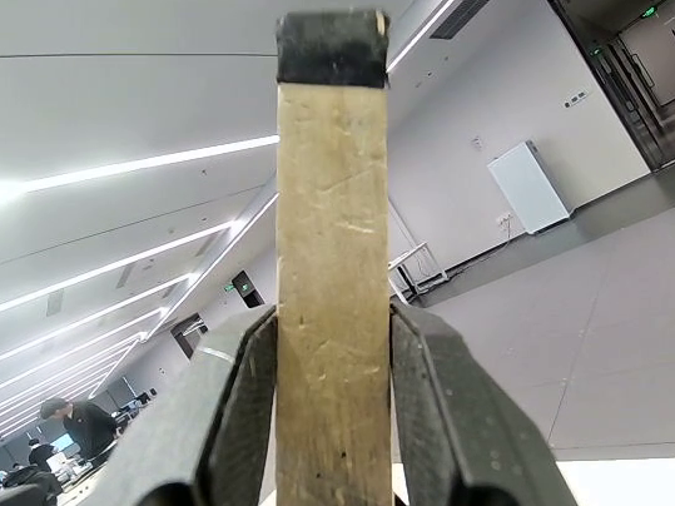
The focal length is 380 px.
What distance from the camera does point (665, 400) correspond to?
1.182 meters

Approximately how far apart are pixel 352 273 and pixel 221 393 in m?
0.043

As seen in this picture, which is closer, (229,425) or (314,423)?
(229,425)

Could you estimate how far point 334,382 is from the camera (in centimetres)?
8.9

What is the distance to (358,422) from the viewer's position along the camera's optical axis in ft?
0.287

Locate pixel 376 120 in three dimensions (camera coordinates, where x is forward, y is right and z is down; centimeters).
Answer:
(10.0, 1.0, -3.3)

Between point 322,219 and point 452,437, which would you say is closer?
point 452,437

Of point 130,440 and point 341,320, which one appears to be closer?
point 130,440

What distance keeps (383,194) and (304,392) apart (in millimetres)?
53

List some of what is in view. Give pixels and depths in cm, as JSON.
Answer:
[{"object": "black cap", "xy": [332, 50], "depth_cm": 10.0}]

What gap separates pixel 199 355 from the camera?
0.074 m

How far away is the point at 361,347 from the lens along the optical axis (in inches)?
3.57

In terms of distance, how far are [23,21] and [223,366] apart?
2111 millimetres

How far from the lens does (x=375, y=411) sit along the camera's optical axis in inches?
3.52

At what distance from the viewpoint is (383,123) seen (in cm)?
10.1

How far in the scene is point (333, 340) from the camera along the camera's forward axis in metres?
0.091

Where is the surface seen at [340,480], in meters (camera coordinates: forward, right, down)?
(0.086, 0.001, 0.054)

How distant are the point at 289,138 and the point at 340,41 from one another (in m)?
0.027
